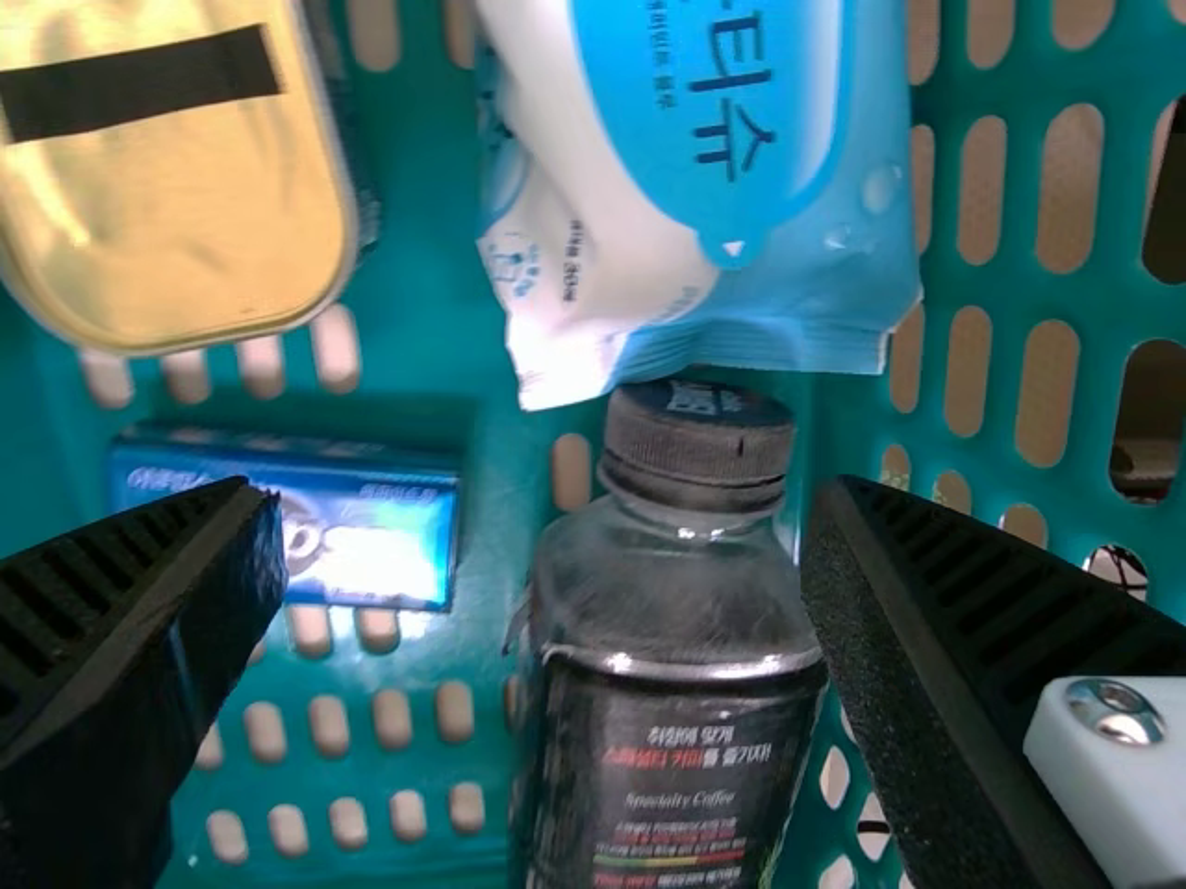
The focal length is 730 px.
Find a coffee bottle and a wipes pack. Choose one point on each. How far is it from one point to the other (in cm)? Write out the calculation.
Coffee bottle: pixel (671, 730), depth ≈ 14.0 cm
Wipes pack: pixel (779, 287), depth ≈ 13.7 cm
Difference in the image plane ≈ 8.8 cm
Depth difference = 14.0 - 13.7 = 0.3 cm
Distance = sqrt(difference in the image plane^2 + depth difference^2) = sqrt(8.8^2 + 0.3^2) = 8.8 cm
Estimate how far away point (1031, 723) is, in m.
0.064
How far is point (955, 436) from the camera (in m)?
0.146
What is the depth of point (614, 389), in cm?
15.8
